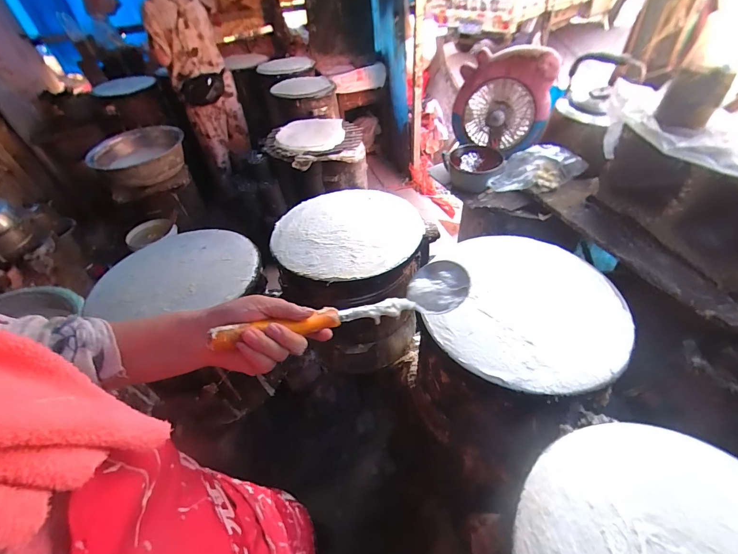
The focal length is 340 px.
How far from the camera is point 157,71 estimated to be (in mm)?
2059

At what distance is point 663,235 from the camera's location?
723mm

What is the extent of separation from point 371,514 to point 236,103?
2220 mm

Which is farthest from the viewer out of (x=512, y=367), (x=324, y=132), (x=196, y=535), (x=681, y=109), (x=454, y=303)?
(x=324, y=132)

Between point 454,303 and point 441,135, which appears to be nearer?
point 454,303

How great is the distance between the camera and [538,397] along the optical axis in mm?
547

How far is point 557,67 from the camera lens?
2.772 ft

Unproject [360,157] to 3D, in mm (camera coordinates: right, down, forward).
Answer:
(-42, -635, 1815)

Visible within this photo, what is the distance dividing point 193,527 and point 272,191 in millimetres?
1678

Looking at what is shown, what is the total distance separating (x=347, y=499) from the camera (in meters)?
1.201

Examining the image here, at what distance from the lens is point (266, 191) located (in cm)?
176.8

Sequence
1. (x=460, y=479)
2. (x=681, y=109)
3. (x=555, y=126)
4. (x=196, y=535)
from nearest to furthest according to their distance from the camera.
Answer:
(x=196, y=535), (x=681, y=109), (x=555, y=126), (x=460, y=479)

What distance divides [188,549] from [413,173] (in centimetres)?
265.5

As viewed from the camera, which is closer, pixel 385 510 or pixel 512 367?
pixel 512 367

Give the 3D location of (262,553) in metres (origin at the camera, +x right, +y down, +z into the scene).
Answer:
(-0.118, 0.307, 0.381)

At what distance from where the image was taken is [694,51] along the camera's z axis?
0.626 m

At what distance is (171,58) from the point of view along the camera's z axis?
1.892m

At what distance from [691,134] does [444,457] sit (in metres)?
1.093

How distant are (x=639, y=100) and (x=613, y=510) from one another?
77.0cm

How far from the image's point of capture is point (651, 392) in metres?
0.914

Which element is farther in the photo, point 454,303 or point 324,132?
point 324,132

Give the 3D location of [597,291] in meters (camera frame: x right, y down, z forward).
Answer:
(0.437, 0.027, 0.647)

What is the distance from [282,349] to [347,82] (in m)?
2.606
